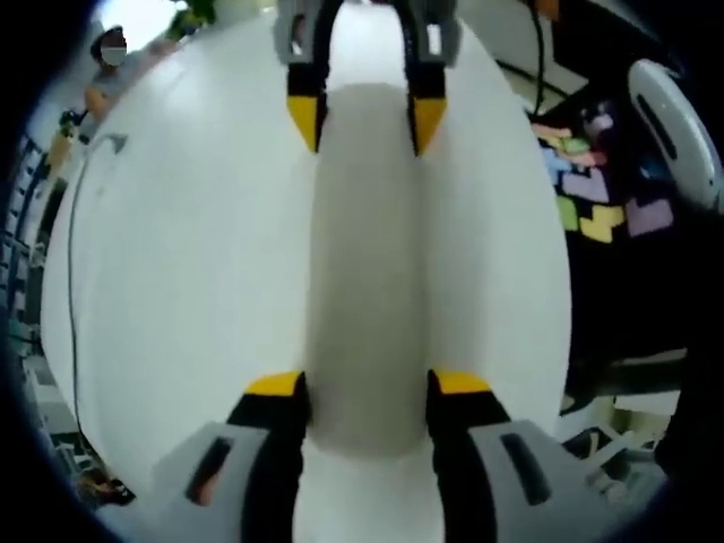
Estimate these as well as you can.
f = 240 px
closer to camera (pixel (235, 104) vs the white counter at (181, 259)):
the white counter at (181, 259)
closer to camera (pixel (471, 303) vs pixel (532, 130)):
pixel (471, 303)
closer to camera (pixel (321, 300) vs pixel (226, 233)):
pixel (321, 300)
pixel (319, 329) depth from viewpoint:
4.2 inches
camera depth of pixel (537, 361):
4.7 inches
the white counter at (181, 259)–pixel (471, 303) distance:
8.0 inches
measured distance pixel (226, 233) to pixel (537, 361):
9.0 inches
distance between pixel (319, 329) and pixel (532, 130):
10.4 inches
